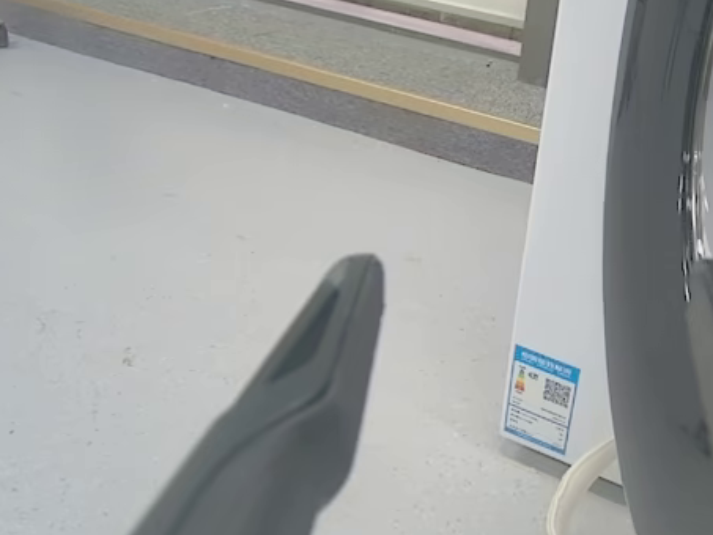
the blue sticker at [542, 402] vs the raised ledge at [268, 55] nearer:
The blue sticker.
the spot at [90, 128] distance from lens:
1.45 m.
the spot at [524, 25] depth value:
1.55 m.
closer to camera (the spot at [381, 172] vs the spot at [63, 339]):
The spot at [63, 339].
camera depth of the spot at [52, 62]:
1.75 m.
